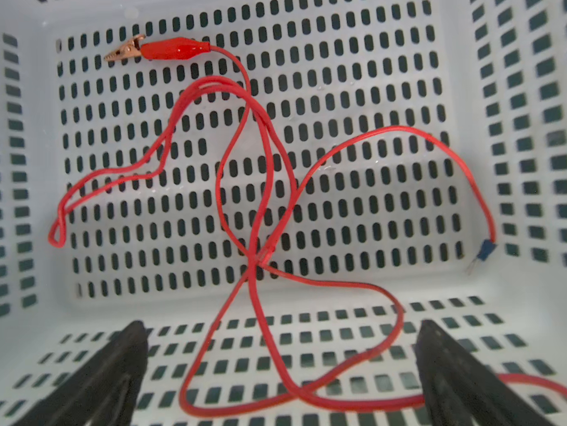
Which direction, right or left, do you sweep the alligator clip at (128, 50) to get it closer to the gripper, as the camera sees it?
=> right
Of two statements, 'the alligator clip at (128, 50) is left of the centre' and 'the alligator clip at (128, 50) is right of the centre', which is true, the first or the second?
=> the first
